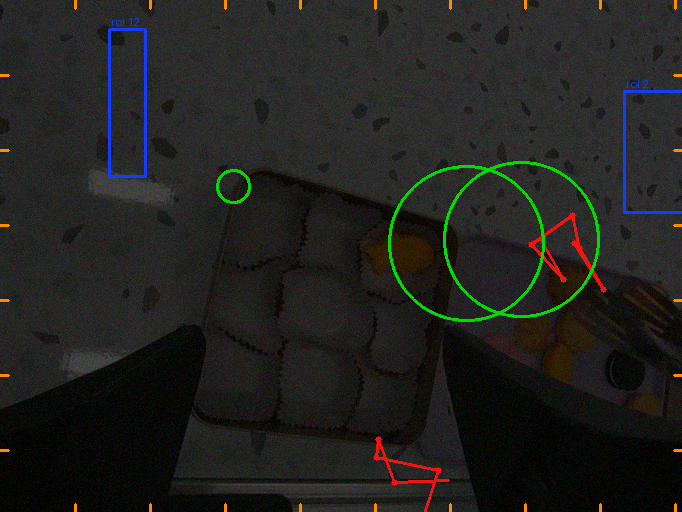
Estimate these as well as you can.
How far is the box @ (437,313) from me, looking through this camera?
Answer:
360 millimetres
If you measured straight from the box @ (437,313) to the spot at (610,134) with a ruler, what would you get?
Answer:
322 millimetres
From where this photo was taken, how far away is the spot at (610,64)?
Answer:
493 millimetres
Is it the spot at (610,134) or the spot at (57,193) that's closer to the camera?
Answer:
The spot at (57,193)
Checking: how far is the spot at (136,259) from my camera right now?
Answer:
327 millimetres
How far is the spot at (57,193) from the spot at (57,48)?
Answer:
107 millimetres
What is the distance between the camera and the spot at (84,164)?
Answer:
319 millimetres
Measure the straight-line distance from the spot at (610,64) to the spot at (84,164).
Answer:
555 millimetres
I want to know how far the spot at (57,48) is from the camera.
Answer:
317 millimetres
